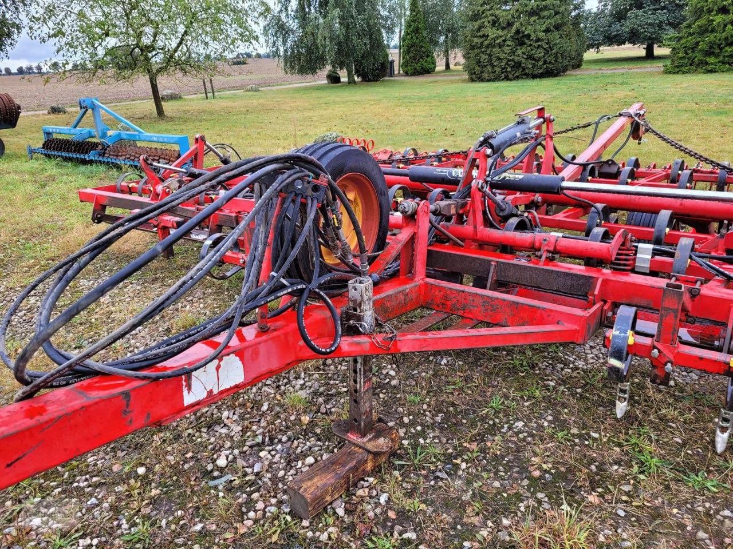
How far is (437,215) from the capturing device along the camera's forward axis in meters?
3.88

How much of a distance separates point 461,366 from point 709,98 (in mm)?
17906

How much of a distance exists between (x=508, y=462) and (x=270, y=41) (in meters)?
33.0

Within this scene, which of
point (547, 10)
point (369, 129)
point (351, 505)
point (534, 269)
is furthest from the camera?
point (547, 10)

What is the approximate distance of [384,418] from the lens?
3.39 m

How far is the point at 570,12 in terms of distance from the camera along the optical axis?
29.3 meters

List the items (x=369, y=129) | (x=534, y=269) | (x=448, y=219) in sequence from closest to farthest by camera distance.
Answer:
1. (x=534, y=269)
2. (x=448, y=219)
3. (x=369, y=129)

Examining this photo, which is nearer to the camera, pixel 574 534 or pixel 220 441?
pixel 574 534

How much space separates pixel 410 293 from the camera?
10.7ft

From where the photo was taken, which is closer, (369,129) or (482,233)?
(482,233)

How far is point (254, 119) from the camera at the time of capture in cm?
2002

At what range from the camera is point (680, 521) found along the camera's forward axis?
8.48 ft

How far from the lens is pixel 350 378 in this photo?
295 cm

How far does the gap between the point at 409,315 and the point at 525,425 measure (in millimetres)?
1585

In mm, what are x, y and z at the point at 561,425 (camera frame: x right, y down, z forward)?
(1173, 908, 3312)

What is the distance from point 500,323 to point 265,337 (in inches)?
57.7

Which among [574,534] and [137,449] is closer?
[574,534]

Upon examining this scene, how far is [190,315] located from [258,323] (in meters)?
2.66

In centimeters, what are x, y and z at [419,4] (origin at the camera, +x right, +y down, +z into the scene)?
(381, -1940, 3956)

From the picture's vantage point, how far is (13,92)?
3872cm

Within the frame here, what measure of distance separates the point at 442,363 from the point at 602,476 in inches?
53.9

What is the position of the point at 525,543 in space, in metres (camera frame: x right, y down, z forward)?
(0.72, 1.22, 2.50)

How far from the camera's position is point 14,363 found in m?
1.71
